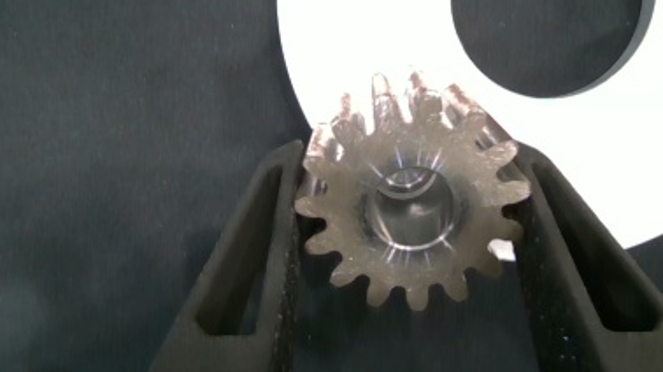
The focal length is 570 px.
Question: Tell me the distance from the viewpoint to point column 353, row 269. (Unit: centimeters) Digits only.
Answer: 10.6

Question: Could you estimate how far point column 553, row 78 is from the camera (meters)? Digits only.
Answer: 0.146

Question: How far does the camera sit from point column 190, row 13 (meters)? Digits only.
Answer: 0.151

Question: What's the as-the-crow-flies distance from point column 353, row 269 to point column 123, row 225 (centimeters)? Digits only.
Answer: 8.5

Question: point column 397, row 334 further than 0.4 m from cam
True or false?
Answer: false

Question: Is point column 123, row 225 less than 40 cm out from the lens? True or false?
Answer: true

